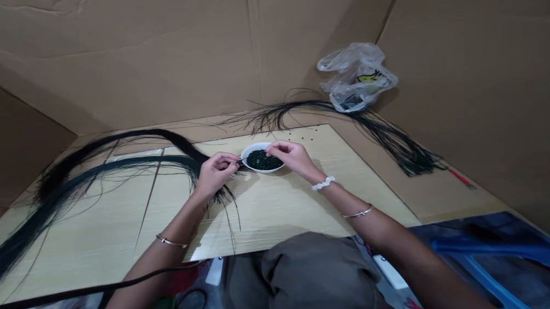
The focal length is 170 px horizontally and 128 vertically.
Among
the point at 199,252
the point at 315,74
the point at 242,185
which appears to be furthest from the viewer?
the point at 315,74

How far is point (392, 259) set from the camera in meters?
0.29

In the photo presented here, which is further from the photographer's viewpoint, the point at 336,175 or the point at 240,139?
the point at 240,139

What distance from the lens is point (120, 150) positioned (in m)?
0.49

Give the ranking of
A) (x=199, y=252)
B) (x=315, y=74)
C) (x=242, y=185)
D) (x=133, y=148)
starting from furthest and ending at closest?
(x=315, y=74) > (x=133, y=148) > (x=242, y=185) > (x=199, y=252)

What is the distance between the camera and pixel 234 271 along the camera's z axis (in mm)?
405

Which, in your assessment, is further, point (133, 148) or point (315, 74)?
point (315, 74)

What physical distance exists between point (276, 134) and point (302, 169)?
0.25m

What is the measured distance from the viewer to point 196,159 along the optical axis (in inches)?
18.70

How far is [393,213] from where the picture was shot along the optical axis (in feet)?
1.22

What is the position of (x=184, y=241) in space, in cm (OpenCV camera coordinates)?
(-16.1, 20.5, 28.9)

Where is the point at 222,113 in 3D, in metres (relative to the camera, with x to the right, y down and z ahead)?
(-0.203, -0.211, 0.630)

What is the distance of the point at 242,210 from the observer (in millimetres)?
367

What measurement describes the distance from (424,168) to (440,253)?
85.2 centimetres

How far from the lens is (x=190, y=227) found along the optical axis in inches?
11.74

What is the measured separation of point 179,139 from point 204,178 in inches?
11.55

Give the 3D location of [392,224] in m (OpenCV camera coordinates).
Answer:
(0.184, 0.148, 0.305)

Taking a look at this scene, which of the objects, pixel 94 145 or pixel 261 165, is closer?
pixel 261 165

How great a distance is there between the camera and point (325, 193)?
34.5cm

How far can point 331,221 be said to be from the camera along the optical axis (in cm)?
35.9

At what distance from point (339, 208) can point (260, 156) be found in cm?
24.2

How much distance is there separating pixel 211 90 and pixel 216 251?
577 millimetres

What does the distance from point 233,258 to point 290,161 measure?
369 millimetres
